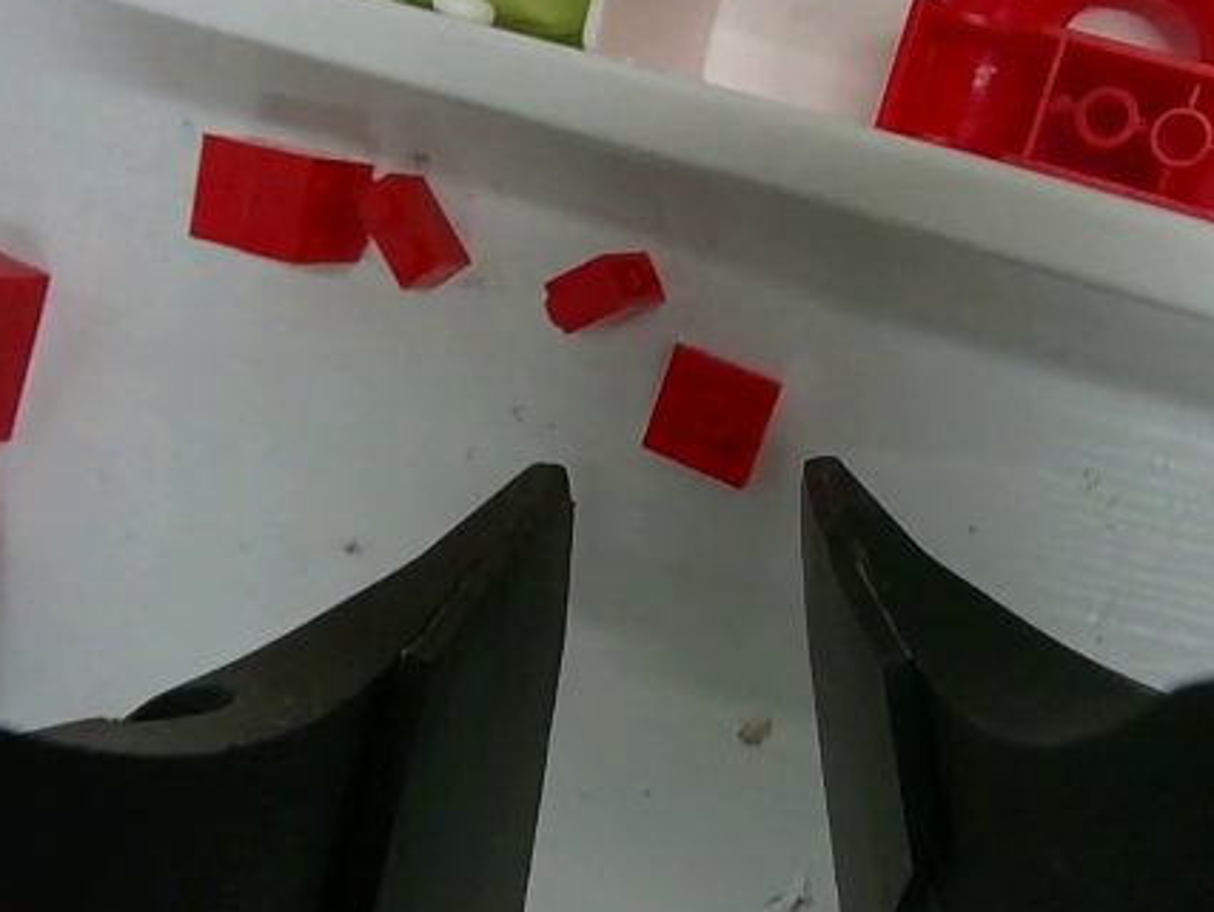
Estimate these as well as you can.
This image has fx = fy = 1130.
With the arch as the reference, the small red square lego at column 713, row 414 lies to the left in the picture.
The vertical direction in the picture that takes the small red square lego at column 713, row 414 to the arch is up.
